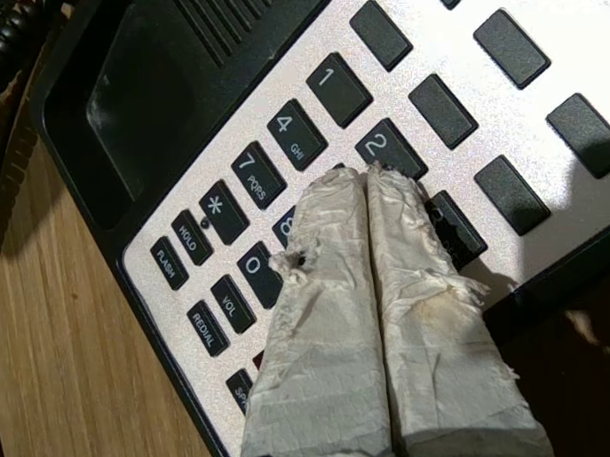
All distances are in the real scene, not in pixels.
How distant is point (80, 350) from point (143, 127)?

Point (80, 350) lies at a distance from point (143, 127) of about 0.109 m.

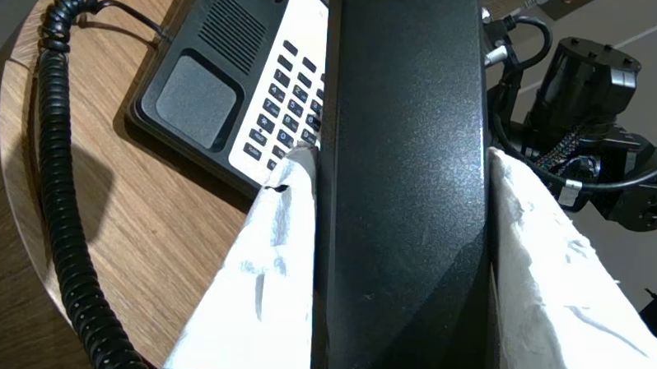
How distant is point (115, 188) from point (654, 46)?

Point (115, 188) lies at a distance from point (654, 46) of about 0.898 m.

